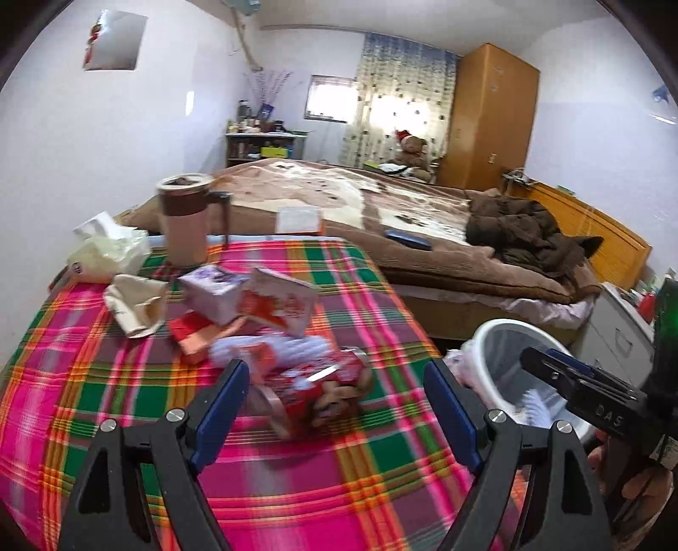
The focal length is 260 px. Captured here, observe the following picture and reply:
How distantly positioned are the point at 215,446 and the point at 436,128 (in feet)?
9.39

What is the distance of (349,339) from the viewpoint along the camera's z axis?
0.950 feet

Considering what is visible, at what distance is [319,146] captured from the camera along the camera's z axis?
7.913 feet

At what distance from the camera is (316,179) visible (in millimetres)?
1278

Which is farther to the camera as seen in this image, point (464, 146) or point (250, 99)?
point (250, 99)

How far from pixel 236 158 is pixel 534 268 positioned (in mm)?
2512

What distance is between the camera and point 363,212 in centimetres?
93.0

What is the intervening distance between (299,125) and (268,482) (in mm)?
2875

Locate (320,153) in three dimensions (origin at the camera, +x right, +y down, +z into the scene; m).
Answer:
(-0.152, -1.457, 2.447)

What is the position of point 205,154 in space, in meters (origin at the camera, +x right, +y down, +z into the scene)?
(-1.091, -1.161, 1.777)

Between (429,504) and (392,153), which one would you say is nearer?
(429,504)

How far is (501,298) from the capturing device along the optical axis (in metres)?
0.65

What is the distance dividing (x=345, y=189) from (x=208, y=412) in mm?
1234

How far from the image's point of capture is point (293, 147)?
213.0 cm

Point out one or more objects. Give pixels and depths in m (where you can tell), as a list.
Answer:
- purple-white box (211,296): 0.233 m
- tissue pack (110,254)
- brown-banded mug (186,221): 0.314 m
- bed (381,211): 0.990 m
- brown jacket (521,229): 0.768 m
- beige paper wrapper (135,309): 0.243 m

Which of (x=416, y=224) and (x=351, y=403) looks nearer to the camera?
(x=351, y=403)

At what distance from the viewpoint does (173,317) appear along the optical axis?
270 mm

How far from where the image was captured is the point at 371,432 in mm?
201
